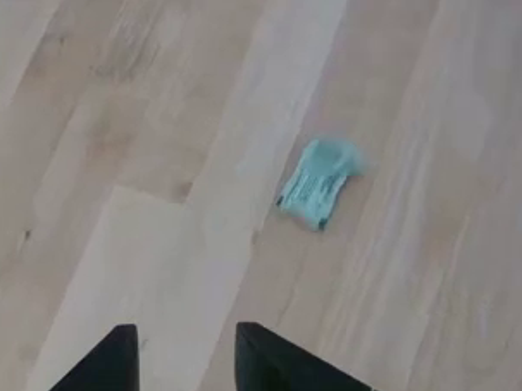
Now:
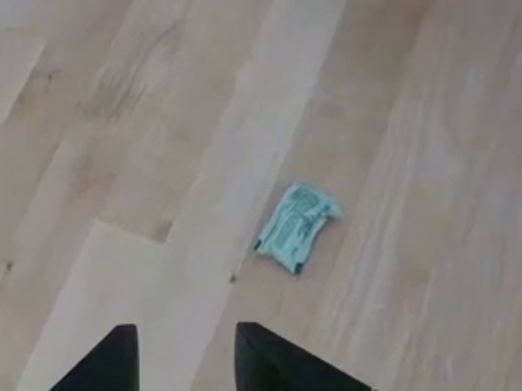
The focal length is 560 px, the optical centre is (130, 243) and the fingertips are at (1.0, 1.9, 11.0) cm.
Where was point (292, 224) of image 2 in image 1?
[314, 179]
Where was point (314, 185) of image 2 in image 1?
[337, 136]
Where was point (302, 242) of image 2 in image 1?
[325, 197]
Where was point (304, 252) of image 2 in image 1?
[327, 207]
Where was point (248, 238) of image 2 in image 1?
[270, 195]
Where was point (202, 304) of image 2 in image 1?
[223, 264]
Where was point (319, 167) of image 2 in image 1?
[343, 118]
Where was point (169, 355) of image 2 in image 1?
[190, 321]
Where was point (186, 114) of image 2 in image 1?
[203, 69]
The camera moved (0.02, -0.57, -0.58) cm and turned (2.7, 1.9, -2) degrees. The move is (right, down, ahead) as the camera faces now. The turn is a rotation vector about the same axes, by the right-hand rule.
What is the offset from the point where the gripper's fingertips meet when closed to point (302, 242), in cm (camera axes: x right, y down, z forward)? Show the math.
Match in image 1: (325, 197)
Lens distortion: small, but the shift is too small to rely on once the turn is undone
Depth by eye ≈ 30.5 cm
Right of the camera = (x - centre x) * depth / focal length = (302 - 130) * 30.5 / 560 = 9.4 cm
Down from the camera = (y - centre y) * depth / focal length = (242 - 243) * 30.5 / 560 = -0.1 cm
Offset = (right, down, depth) - fingertips = (9.4, -0.1, 30.5) - (1.0, 1.9, 11.0) = (8.4, -2.0, 19.5) cm
Between the fingers? no
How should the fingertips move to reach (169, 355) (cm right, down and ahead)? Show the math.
Match in image 1: (190, 321)
Lens distortion: small
Without the rotation = (190, 321) rotated by (-2.7, -1.9, 2) degrees = (168, 350)
Parallax in y = 350 - 355 = -5 px, too small to triangulate
Depth by eye ≈ 30.8 cm
Right of the camera = (x - centre x) * depth / focal length = (169 - 130) * 30.8 / 560 = 2.1 cm
Down from the camera = (y - centre y) * depth / focal length = (355 - 243) * 30.8 / 560 = 6.2 cm
Offset = (right, down, depth) - fingertips = (2.1, 6.2, 30.8) - (1.0, 1.9, 11.0) = (1.1, 4.3, 19.8) cm
Between the fingers? no
